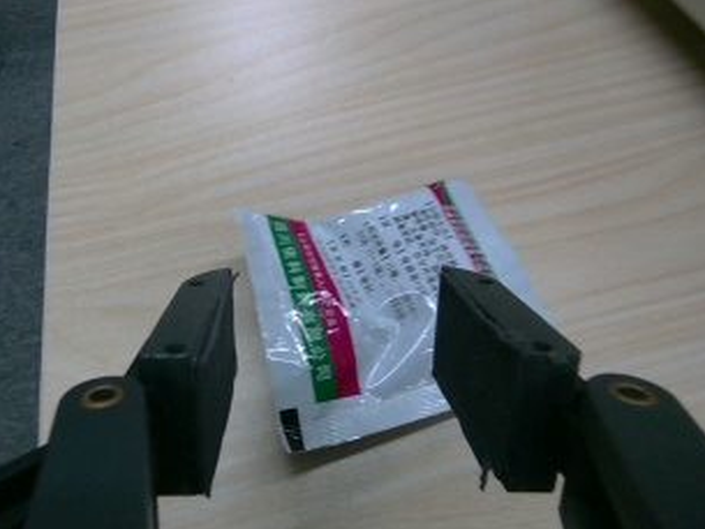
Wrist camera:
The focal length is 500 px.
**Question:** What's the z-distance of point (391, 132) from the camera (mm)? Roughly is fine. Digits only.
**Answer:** 184

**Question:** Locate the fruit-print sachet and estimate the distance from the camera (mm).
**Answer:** not visible

